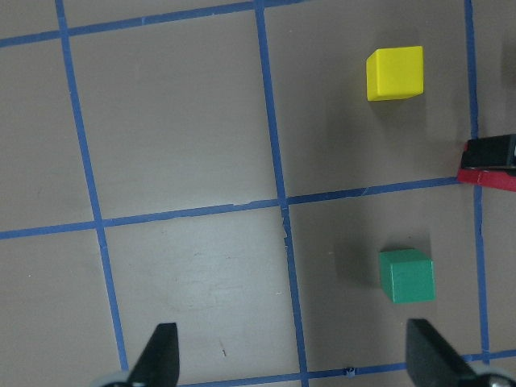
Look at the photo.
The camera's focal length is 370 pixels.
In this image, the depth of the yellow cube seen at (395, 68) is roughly 40 cm.
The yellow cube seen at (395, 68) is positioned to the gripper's right.
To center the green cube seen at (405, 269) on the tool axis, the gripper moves 15 cm to the right and 6 cm down.
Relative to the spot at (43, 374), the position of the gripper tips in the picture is higher.
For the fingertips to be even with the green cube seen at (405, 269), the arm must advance 26 cm.
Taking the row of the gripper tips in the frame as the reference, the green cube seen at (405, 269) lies above it.
